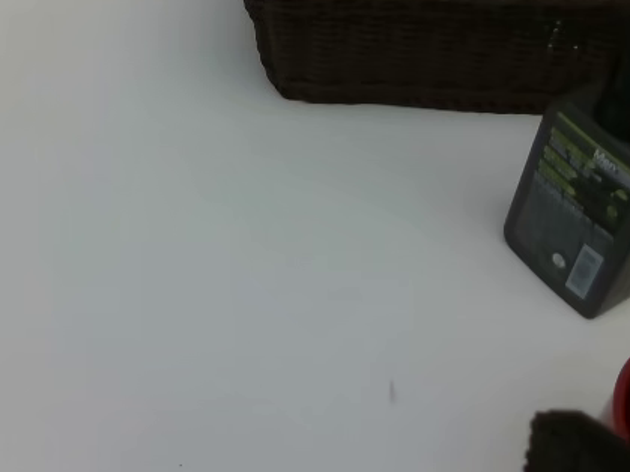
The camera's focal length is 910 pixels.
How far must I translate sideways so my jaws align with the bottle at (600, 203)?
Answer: Right: 16.5cm.
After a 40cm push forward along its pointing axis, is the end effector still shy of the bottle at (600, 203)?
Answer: Nope.
